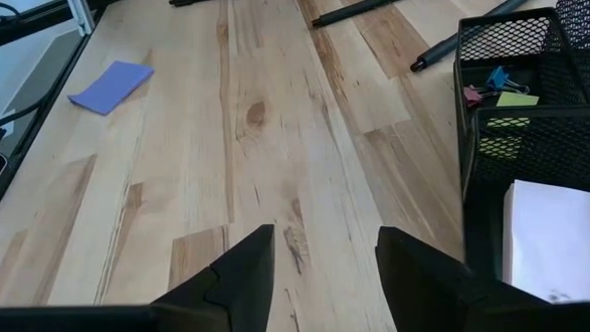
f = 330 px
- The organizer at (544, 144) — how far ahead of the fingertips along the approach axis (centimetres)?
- Approx. 4.7 centimetres.
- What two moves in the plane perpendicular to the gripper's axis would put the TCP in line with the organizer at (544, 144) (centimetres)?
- Move 9.9 centimetres to the right and 2.0 centimetres up.
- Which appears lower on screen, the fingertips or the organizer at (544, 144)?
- The fingertips are lower in the picture.
